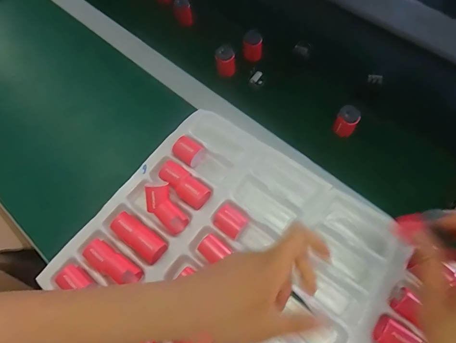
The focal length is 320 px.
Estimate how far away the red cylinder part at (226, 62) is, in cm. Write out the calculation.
Endpoints: (224, 44), (226, 77)
Real span: about 5.4 cm
Span in pixels = sqrt((226 - 224)^2 + (77 - 44)^2) = 33 px
Depth = focal length * real span / span in pixels = 320 * 5.4 / 33 = 52.4 cm
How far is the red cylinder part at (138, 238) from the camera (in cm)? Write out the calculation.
Endpoints: (116, 216), (161, 256)
Real span: about 7.4 cm
Span in pixels = sqrt((161 - 116)^2 + (256 - 216)^2) = 60 px
Depth = focal length * real span / span in pixels = 320 * 7.4 / 60 = 39.5 cm
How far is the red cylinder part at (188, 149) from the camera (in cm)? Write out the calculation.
Endpoints: (174, 142), (201, 160)
Real span: about 4.5 cm
Span in pixels = sqrt((201 - 174)^2 + (160 - 142)^2) = 32 px
Depth = focal length * real span / span in pixels = 320 * 4.5 / 32 = 45.0 cm
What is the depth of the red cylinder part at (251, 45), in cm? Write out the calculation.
Endpoints: (252, 29), (252, 62)
Real span: about 5.6 cm
Span in pixels = 62 - 29 = 33 px
Depth = focal length * real span / span in pixels = 320 * 5.6 / 33 = 54.3 cm
